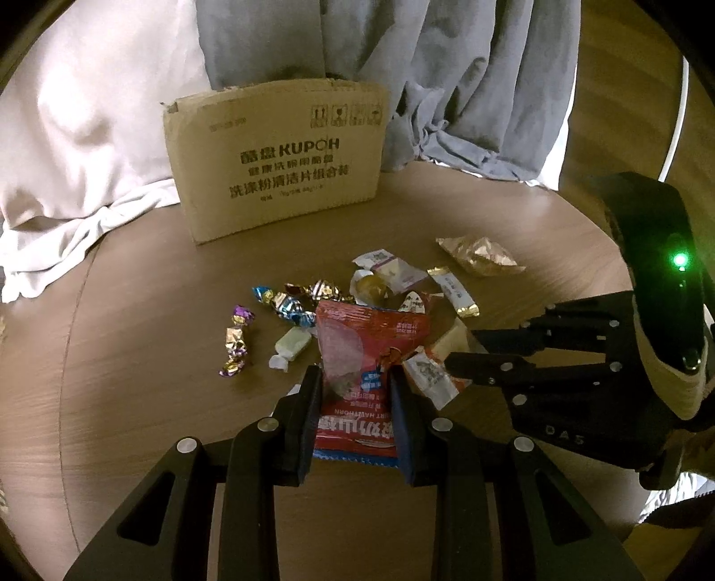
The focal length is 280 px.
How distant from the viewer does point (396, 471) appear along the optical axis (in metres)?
0.140

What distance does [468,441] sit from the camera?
6.8cm

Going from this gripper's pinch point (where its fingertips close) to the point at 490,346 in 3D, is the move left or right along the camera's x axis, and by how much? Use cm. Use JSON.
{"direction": "right", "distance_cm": 9.2}

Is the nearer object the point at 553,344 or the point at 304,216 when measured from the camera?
the point at 553,344

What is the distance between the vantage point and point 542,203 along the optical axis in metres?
0.442

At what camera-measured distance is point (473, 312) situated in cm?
22.3

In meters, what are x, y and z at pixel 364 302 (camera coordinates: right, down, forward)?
(0.008, 0.000, 0.204)

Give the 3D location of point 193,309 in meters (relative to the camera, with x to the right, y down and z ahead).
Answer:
(-0.138, 0.006, 0.207)

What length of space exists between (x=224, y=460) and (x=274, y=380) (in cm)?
11.0

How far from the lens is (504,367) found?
12.9 centimetres

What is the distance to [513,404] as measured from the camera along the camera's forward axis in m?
0.103

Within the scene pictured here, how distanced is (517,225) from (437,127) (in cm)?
25.9

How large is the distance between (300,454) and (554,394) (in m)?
0.109

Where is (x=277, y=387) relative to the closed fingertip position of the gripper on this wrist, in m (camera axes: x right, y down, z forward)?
(-0.051, 0.021, 0.040)

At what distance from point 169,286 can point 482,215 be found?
1.323 feet

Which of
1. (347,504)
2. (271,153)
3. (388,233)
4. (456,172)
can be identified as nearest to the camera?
(347,504)

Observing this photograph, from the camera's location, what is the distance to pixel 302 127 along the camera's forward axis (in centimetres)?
22.0

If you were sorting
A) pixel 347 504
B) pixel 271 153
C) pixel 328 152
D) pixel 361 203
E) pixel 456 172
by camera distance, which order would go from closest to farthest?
pixel 347 504, pixel 271 153, pixel 328 152, pixel 361 203, pixel 456 172

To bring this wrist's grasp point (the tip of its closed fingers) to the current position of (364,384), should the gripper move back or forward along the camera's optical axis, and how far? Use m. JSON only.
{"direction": "back", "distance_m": 0.019}

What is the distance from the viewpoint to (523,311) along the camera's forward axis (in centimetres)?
23.5

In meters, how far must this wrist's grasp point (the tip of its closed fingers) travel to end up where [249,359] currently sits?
0.090

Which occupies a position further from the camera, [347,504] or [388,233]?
[388,233]

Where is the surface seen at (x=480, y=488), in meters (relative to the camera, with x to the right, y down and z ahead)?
(0.030, 0.045, 0.050)

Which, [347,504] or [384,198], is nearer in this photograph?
[347,504]

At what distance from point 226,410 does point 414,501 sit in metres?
0.130

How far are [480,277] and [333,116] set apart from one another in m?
0.220

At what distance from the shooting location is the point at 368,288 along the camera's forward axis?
0.693 feet
